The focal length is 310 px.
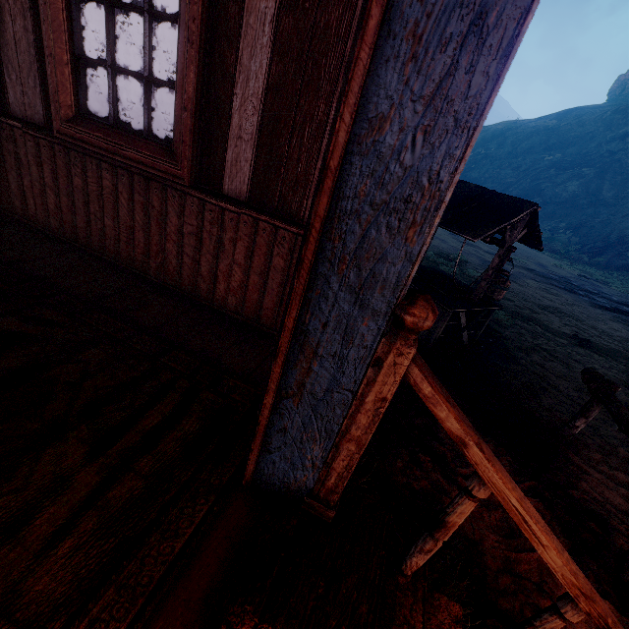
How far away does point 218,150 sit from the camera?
2047 millimetres

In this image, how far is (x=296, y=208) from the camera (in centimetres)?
202

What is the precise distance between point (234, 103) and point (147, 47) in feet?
2.21

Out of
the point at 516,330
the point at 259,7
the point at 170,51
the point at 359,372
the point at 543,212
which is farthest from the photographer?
the point at 543,212

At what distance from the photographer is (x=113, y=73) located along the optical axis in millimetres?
2115

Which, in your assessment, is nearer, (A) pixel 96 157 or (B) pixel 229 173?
(B) pixel 229 173

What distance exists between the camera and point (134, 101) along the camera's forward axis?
179 inches

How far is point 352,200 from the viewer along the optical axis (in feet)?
2.57

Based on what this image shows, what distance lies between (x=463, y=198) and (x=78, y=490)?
17.0 feet

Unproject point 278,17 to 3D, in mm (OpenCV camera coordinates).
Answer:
(-189, -1565, 1655)

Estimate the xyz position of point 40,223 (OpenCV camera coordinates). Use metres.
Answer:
(-2.47, -0.82, 2.83)

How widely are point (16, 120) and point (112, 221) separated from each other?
3.52 feet

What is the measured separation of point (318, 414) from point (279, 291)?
1.30 meters

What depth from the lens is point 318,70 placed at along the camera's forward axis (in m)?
1.69

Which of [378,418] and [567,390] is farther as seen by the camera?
[567,390]

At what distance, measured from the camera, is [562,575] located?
3.35 ft

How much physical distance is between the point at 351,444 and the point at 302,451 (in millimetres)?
213

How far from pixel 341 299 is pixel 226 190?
63.9 inches

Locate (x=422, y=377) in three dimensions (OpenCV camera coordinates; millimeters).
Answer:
(315, 185, 920)

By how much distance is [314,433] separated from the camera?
44.9 inches

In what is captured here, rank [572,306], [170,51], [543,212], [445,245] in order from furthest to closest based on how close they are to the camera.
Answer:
[543,212]
[445,245]
[572,306]
[170,51]

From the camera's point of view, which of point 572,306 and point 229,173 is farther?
point 572,306

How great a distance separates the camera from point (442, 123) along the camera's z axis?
2.17 feet
